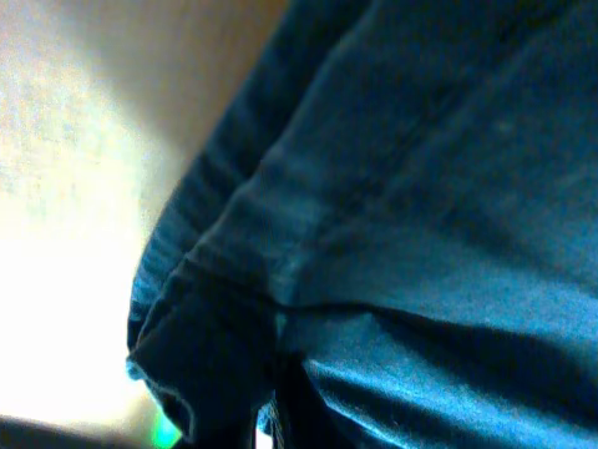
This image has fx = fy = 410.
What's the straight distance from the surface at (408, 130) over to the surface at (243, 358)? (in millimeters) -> 59
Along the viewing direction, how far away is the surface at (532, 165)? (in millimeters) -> 89
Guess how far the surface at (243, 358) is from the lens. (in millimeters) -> 88
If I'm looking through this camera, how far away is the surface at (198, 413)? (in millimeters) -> 62
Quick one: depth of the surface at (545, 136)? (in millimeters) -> 85
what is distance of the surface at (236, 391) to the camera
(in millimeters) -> 72
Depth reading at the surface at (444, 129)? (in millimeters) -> 84
